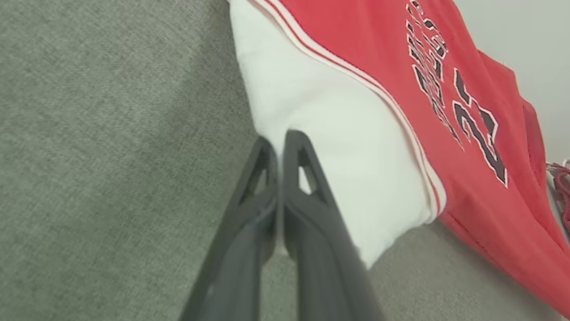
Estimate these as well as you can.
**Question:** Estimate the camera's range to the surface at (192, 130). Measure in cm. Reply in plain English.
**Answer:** Relative to the camera, the surface at (192, 130) sits at a depth of 15.5cm.

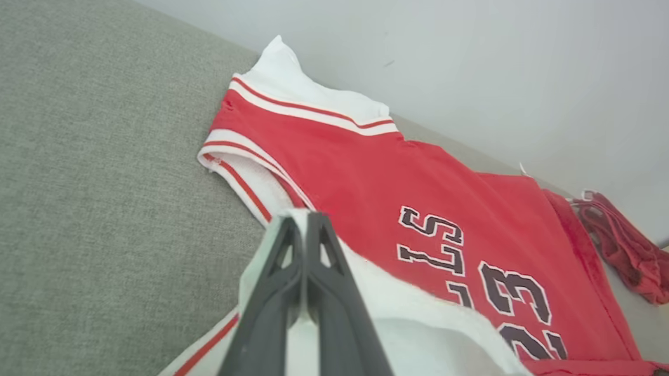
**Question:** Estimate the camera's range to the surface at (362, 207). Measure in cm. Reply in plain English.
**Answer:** Relative to the camera, the surface at (362, 207) sits at a depth of 23.8cm.

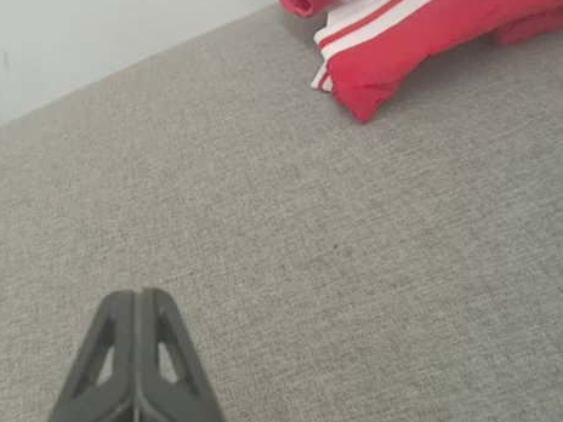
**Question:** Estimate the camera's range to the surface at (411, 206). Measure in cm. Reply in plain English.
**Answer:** Relative to the camera, the surface at (411, 206) sits at a depth of 21.8cm.

